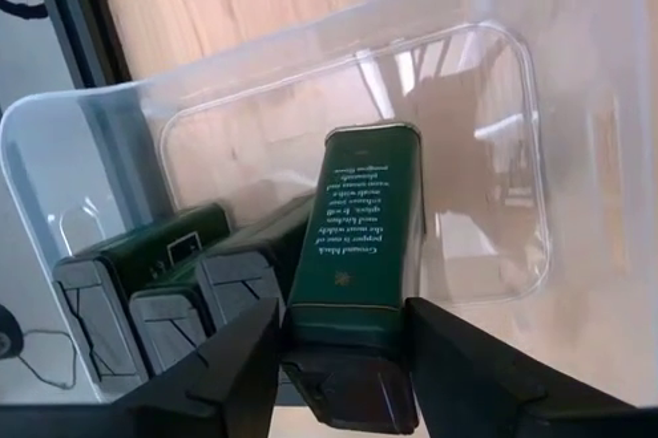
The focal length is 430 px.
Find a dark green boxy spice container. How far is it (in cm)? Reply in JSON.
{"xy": [360, 256], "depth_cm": 10.5}
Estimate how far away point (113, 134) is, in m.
0.208
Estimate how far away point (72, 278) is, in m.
0.151
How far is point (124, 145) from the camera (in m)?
0.209
